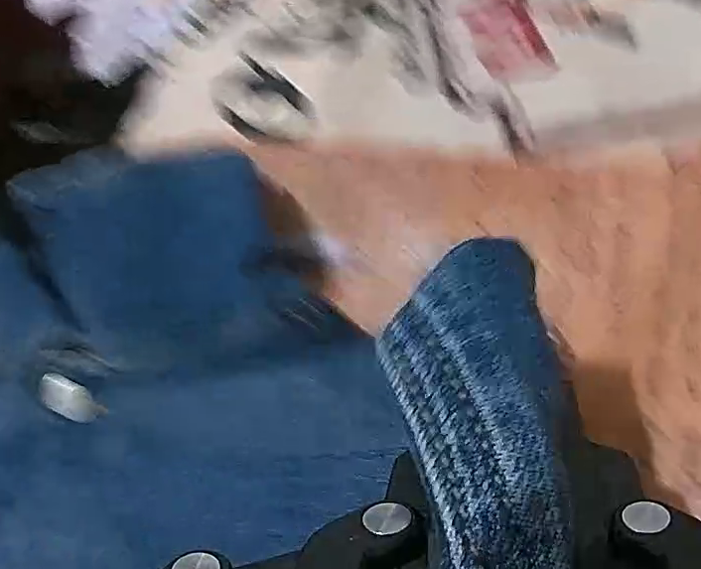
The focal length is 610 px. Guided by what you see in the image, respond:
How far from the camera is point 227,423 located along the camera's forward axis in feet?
0.665

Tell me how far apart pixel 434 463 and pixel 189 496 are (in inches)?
5.15

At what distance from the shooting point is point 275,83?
11.80 inches

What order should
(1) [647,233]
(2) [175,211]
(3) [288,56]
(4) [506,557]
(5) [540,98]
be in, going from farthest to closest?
(3) [288,56] > (5) [540,98] > (2) [175,211] > (1) [647,233] > (4) [506,557]

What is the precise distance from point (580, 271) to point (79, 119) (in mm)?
282

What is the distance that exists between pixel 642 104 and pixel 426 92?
10.1 cm

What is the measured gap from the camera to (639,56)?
0.264m

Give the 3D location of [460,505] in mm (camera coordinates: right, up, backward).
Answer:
(14, -31, -79)

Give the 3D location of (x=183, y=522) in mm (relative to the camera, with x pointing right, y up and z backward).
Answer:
(-58, -76, -185)

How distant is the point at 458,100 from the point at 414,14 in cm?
8.4

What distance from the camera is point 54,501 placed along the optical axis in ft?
0.695

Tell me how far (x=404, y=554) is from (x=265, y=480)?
111 millimetres

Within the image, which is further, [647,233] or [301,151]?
[301,151]

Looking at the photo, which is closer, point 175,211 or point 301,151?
point 175,211

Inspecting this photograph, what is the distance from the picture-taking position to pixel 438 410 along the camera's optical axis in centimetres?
9.2

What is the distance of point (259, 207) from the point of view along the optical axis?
9.19 inches

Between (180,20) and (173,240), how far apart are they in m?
0.311

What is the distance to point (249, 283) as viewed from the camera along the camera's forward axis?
22.3 cm

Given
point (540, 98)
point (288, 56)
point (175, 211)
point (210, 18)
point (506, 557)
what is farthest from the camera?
point (210, 18)

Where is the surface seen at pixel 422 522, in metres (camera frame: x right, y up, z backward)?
(0.009, -0.034, -0.083)

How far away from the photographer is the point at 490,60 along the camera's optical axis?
0.283m

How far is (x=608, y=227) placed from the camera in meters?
0.216

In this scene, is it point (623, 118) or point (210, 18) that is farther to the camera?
point (210, 18)
